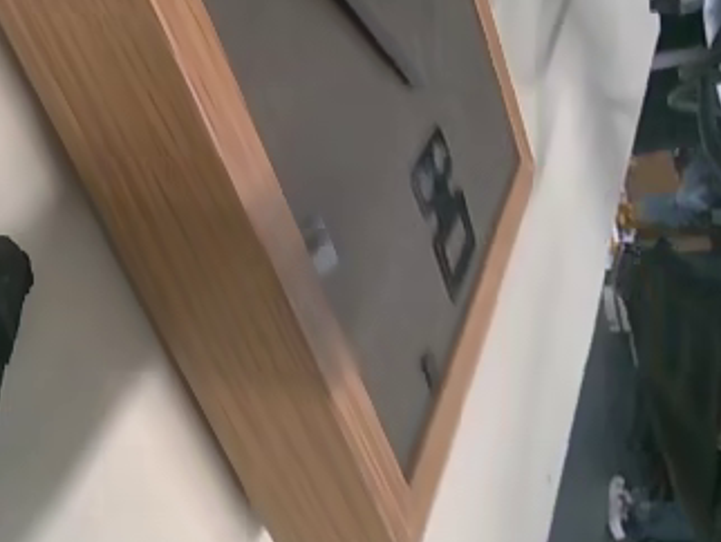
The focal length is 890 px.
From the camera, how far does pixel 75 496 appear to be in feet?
0.375

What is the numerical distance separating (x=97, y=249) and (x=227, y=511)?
5.3 centimetres

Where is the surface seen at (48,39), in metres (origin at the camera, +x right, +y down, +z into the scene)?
(-0.036, -0.027, 0.096)

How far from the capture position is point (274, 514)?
0.452 ft

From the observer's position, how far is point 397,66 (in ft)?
0.517

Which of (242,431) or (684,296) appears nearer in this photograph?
(684,296)

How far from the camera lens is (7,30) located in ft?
0.319

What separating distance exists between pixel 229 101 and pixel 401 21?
2.70 inches

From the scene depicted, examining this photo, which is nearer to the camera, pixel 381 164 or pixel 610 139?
pixel 381 164

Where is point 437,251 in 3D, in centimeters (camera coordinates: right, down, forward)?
(1.4, -0.4, 16.9)

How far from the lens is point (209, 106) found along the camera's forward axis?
98mm

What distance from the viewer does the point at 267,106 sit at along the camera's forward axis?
0.110m

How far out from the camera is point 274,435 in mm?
126

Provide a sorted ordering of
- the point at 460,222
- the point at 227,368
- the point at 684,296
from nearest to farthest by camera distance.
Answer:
the point at 684,296, the point at 227,368, the point at 460,222

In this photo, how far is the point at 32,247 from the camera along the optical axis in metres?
0.108

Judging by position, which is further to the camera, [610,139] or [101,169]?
[610,139]

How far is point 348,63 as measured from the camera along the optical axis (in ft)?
0.447

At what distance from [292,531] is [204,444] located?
0.062ft

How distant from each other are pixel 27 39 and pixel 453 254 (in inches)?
4.05

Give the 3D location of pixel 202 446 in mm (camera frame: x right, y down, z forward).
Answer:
(-25, 28, 141)

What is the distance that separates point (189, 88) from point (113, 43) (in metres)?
0.010

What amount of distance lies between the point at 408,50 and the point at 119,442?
0.287 ft

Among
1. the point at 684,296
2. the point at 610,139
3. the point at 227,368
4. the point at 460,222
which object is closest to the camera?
the point at 684,296
